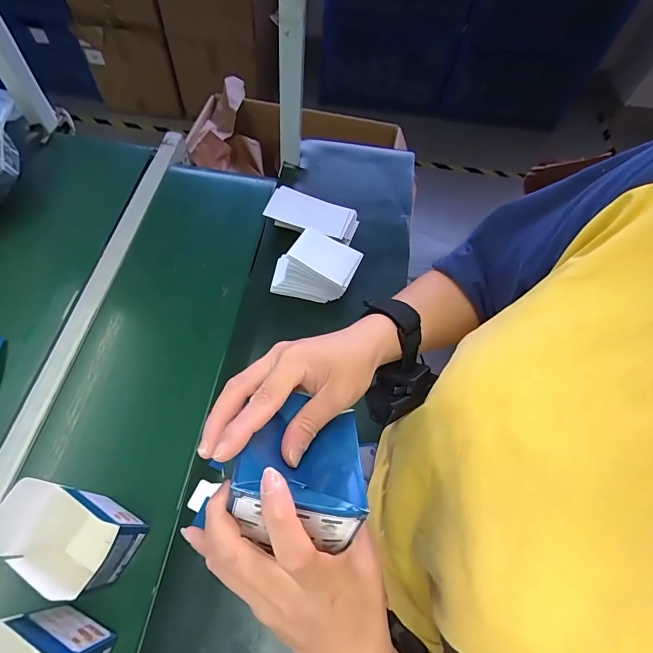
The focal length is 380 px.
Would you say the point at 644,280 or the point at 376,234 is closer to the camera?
the point at 644,280

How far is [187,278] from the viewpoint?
70.0cm

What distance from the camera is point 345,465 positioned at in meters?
0.246

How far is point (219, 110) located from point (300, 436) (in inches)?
51.25

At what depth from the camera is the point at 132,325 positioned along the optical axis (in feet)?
2.059

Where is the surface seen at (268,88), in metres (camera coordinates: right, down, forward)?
(-0.248, -0.977, 1.589)

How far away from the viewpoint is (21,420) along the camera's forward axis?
0.558 m

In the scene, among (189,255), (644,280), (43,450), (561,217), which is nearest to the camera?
(644,280)

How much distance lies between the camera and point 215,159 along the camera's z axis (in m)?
1.166

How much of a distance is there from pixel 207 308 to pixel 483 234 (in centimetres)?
49.3

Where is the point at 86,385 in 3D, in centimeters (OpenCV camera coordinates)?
(-38.9, 9.7, 58.7)

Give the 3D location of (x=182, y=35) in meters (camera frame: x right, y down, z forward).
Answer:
(-0.556, -1.110, 1.458)

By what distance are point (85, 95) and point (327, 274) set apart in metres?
1.824

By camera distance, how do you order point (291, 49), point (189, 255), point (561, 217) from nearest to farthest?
1. point (561, 217)
2. point (291, 49)
3. point (189, 255)

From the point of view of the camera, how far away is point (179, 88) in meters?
1.645

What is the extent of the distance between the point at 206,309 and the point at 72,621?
0.466m

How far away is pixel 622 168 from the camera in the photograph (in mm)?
250

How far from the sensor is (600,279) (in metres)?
0.217

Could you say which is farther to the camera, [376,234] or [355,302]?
[376,234]

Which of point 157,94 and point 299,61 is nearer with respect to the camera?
point 299,61

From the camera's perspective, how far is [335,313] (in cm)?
68.4

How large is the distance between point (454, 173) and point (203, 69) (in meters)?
1.141

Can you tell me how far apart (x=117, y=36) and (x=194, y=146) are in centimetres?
80.9
